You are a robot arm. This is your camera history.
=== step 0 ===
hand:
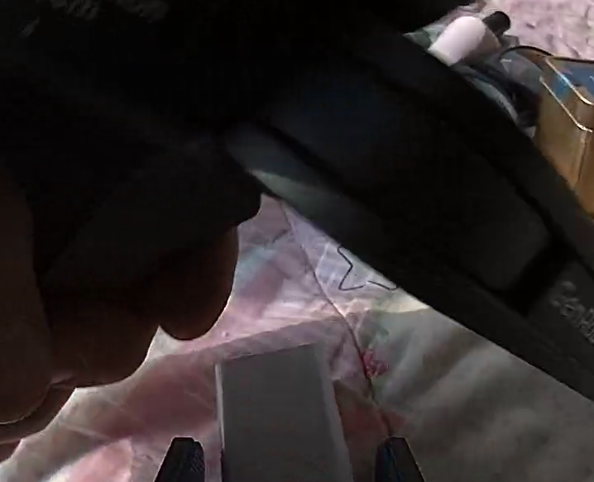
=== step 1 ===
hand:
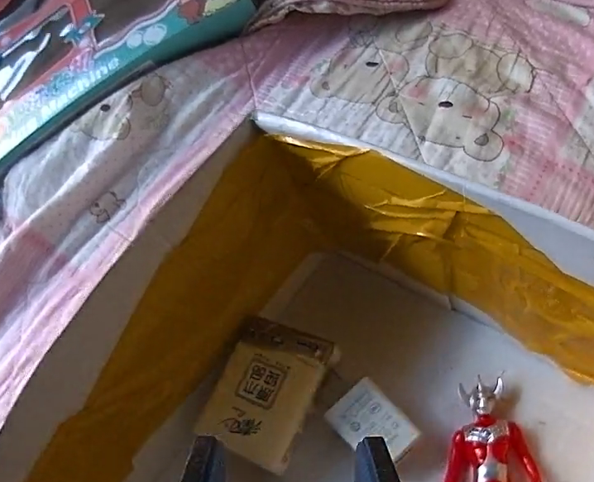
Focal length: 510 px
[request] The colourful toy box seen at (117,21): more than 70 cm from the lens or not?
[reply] no
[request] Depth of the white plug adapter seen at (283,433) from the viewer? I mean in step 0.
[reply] 11 cm
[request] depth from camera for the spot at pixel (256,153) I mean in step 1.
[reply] 25 cm
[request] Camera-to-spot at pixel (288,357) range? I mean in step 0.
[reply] 12 cm
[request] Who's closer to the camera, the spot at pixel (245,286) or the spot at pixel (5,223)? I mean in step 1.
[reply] the spot at pixel (245,286)
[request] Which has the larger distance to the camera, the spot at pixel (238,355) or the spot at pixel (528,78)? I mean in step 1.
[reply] the spot at pixel (528,78)
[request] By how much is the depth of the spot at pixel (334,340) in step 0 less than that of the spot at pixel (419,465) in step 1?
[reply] 9 cm
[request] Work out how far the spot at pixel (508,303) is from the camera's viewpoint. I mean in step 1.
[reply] 22 cm
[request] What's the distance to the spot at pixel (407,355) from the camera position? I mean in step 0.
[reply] 14 cm
